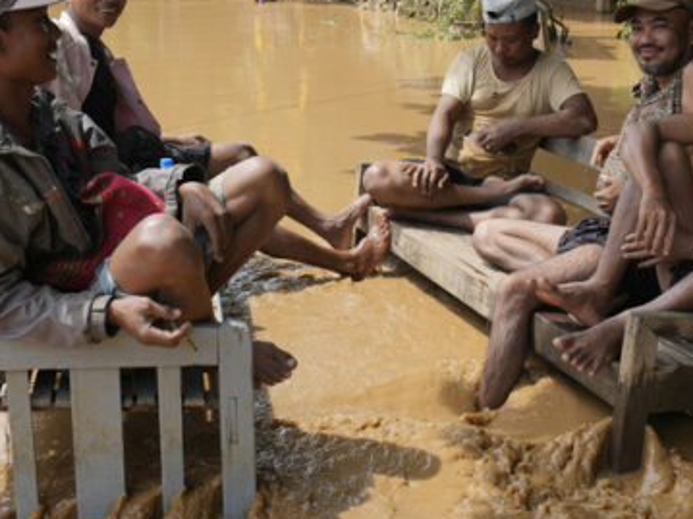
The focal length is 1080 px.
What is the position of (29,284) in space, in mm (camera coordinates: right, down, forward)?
(-837, 66, 2912)

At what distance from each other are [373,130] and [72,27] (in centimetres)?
453

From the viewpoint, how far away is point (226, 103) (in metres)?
10.1

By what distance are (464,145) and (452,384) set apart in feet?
5.15

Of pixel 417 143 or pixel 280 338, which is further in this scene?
pixel 417 143

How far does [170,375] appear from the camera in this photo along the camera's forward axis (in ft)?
9.79

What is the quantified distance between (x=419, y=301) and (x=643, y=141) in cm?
169

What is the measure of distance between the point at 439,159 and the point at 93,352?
8.19 feet

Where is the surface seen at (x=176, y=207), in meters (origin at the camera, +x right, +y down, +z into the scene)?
(-0.55, -0.17, 3.53)

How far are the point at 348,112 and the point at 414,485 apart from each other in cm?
671

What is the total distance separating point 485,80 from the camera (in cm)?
501

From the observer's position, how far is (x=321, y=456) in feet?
11.4

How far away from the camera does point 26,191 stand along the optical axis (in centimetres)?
285

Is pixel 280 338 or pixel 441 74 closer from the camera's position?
pixel 280 338

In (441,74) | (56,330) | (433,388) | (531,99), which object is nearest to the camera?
(56,330)

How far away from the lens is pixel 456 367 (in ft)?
13.9

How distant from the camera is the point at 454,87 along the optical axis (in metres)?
5.06

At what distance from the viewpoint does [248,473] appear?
3070 millimetres

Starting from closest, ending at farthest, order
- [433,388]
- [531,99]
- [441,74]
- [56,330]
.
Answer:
[56,330] → [433,388] → [531,99] → [441,74]

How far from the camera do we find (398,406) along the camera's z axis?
3981mm

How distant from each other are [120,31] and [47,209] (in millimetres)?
13047

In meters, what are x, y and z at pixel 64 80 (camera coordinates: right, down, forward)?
(-1.13, -0.72, 4.41)

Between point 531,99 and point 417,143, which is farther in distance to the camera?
point 417,143
